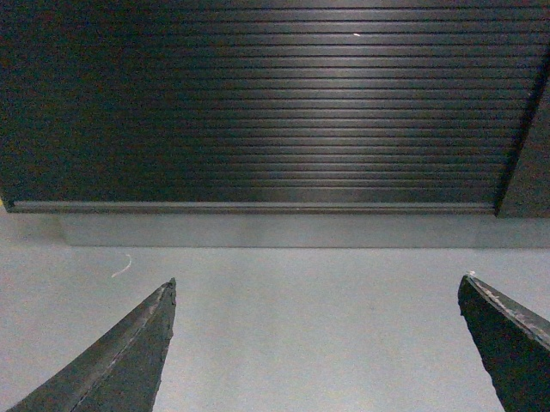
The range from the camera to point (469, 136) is 829 millimetres.
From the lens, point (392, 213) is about 943 millimetres away.
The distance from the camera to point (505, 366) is 80 millimetres.
